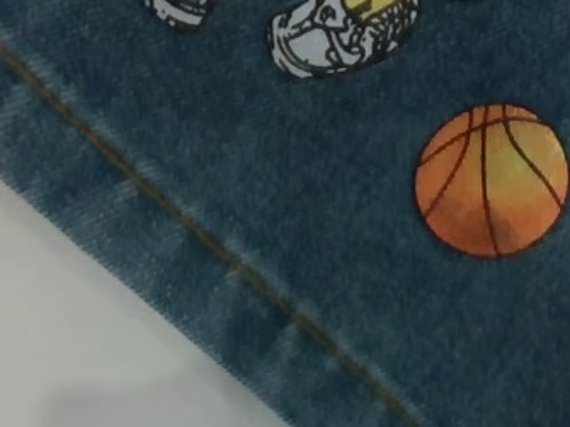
Q: Estimate the distance between the camera and the orange ball. Not visible? Then just say can't see it.
A: roughly 190 millimetres
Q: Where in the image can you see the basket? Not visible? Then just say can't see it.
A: can't see it
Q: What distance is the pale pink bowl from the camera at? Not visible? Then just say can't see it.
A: can't see it
